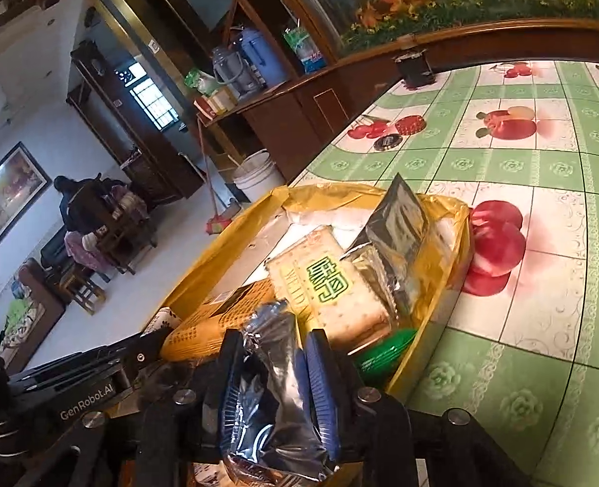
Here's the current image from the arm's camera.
How much farther from the viewer is the surface at [204, 152] than the crumpled silver foil packet at [268, 414]?
[A] 218.8cm
[B] 56.4cm
[C] 28.6cm
[D] 111.1cm
Answer: A
How much farther from the viewer is the surface at [22, 135] than the surface at [178, 261]?
[A] 91.1cm
[B] 60.9cm
[C] 136.2cm
[D] 203.6cm
Answer: B
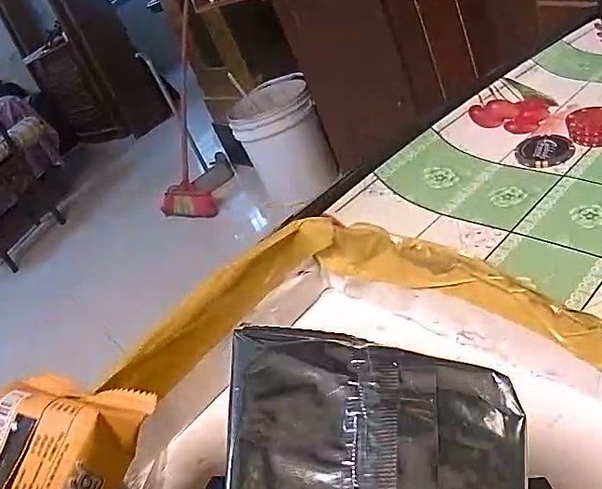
How much farther from the viewer is the surface at [56, 12] than the yellow-rimmed white box at [546, 334]?
[A] 912.8cm
[B] 308.7cm
[C] 443.1cm
[D] 636.0cm
Answer: B
How much farther from the viewer is the surface at [524, 7] than the surface at [275, 367]?
[A] 107.9cm
[B] 234.3cm
Answer: A
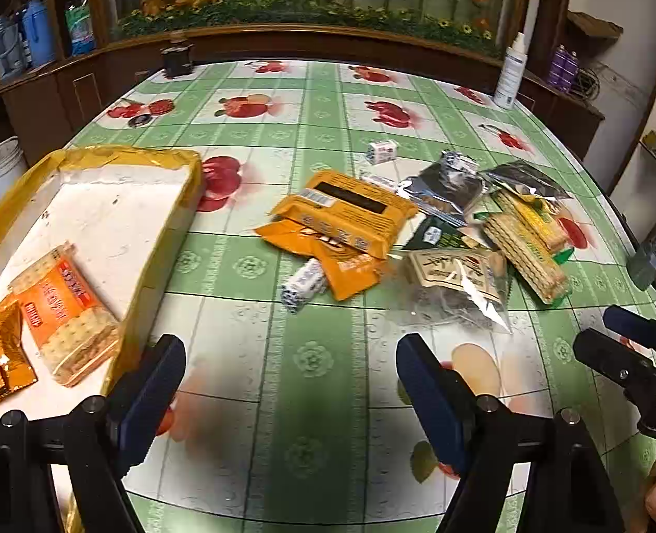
How much farther from the viewer is the surface at [459, 64] than the surface at [503, 197]?
[A] 137.3cm
[B] 241.7cm
[C] 78.0cm
Answer: C
How much farther from the viewer is the surface at [178, 153] than the desk at [306, 431]?
[A] 13.1cm
[B] 19.5cm
[C] 29.0cm
[D] 8.8cm
Answer: D
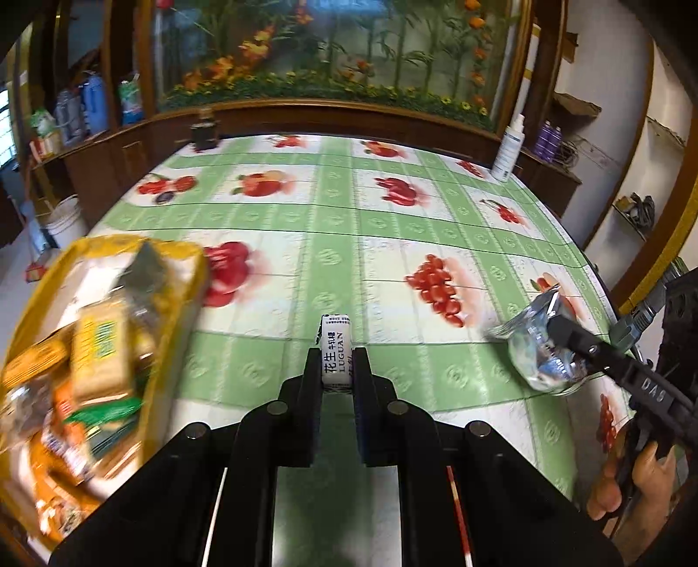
How much farther from the viewer is the flower mural at [327, 57] than the dark bottle at [204, 129]?
[A] 80.9cm
[B] 43.9cm
Answer: B
